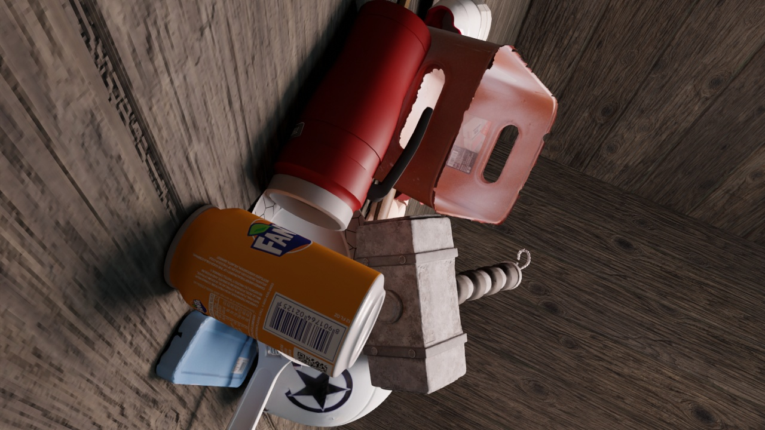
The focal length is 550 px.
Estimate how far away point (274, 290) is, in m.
0.35
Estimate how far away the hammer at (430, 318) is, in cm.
66.5
